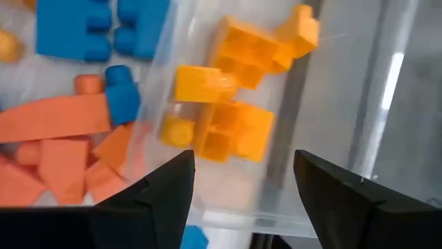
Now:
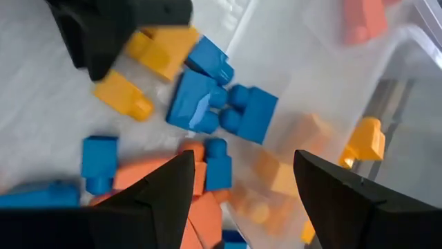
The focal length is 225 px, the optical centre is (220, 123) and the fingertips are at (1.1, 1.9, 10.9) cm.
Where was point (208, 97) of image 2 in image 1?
[85, 18]
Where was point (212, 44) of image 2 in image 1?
out of view
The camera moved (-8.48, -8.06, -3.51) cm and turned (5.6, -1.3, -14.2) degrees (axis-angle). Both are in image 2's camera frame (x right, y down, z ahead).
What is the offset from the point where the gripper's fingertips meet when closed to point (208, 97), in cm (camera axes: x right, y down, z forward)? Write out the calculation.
In image 1: (85, 18)
Lens distortion: small
Without the rotation = (85, 18) rotated by (-5.6, 1.3, 14.2) degrees = (123, 17)
Disparity in x = 123 - 208 = -85 px
Pixels from centre = 123 - 220 = -97 px
Depth = (focal length * move right - pixels from centre * move ahead) / disparity = (225 * (-8.48) - (-97) * (-3.51)) / (-85) = (-1908 - 340.47) / (-85) = -2248.47 / (-85) = 26.5 cm
Right of the camera = (x - centre x) * depth / focal length = (208 - 220) * 26.5 / 225 = -1.4 cm
Down from the camera = (y - centre y) * depth / focal length = (97 - 123) * 26.5 / 225 = -3.1 cm
From the fingertips = (right, down, depth) - fingertips = (-1.4, -3.1, 26.5) - (1.1, 1.9, 10.9) = (-2.5, -5.0, 15.6) cm
Between the fingers? no
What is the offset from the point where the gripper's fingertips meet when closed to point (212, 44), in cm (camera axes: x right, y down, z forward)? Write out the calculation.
In image 1: out of view, so can't triangulate
Estimated depth: about 25.2 cm
Right of the camera = (x - centre x) * depth / focal length = (212 - 220) * 25.2 / 225 = -0.9 cm
Down from the camera = (y - centre y) * depth / focal length = (44 - 123) * 25.2 / 225 = -8.8 cm
From the fingertips = (right, down, depth) - fingertips = (-0.9, -8.8, 25.2) - (1.1, 1.9, 10.9) = (-2.0, -10.7, 14.3) cm
Between the fingers? no
